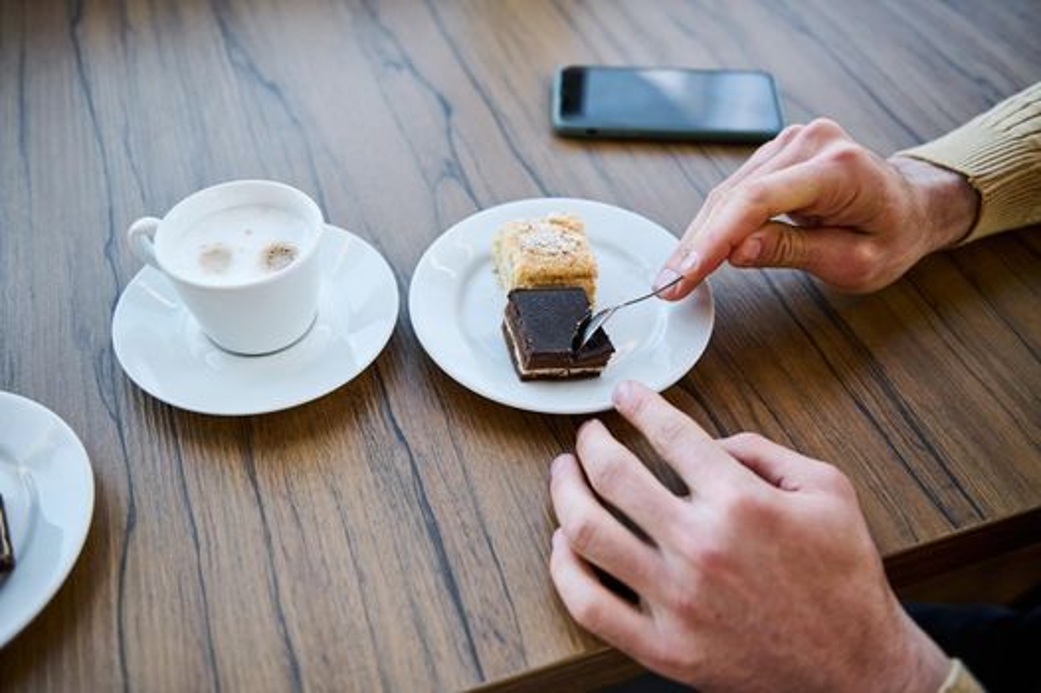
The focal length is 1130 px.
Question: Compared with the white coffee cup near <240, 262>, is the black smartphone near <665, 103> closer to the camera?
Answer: no

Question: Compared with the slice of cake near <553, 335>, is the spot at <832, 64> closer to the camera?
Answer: no

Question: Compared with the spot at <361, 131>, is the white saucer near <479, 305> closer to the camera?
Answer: yes

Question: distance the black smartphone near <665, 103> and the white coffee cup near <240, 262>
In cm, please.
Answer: 32.4 centimetres

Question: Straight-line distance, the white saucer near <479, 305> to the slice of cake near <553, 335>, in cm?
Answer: 6.8 centimetres

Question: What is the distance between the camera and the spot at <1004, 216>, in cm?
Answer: 68.3 centimetres

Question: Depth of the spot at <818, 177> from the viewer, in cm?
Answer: 60.5 centimetres

